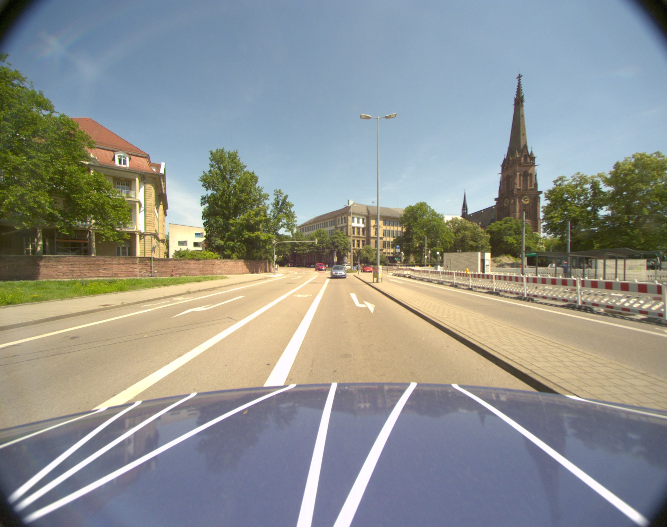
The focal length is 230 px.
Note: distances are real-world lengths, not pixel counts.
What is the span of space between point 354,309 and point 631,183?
60212mm

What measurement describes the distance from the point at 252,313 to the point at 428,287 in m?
12.3

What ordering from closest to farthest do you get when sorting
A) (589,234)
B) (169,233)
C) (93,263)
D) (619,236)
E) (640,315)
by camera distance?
(640,315) < (93,263) < (619,236) < (589,234) < (169,233)

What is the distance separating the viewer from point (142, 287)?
49.1ft

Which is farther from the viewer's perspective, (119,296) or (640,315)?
(119,296)

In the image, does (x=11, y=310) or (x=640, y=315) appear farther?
(x=11, y=310)

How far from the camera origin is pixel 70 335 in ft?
19.9

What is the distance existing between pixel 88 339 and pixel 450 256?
27577mm

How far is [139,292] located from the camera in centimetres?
1369

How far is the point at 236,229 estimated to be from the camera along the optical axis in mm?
38052

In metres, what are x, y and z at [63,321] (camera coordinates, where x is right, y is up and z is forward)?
(-8.62, -1.76, 7.43)

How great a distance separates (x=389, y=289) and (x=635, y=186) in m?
52.5

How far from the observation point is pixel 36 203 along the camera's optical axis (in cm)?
1892

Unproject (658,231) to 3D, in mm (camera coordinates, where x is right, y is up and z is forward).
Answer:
(50307, 5305, 36351)

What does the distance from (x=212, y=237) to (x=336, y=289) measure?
164 ft

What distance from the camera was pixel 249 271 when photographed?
125ft

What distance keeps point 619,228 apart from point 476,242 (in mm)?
26893

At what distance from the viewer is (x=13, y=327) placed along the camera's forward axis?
21.3 feet

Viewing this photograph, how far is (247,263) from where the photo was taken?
123ft

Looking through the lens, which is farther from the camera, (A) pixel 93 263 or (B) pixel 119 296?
(A) pixel 93 263

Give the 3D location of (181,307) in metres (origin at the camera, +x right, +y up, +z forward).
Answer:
(-6.44, -1.74, 9.84)

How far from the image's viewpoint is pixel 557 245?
168ft

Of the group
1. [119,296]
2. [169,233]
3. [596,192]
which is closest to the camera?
[119,296]
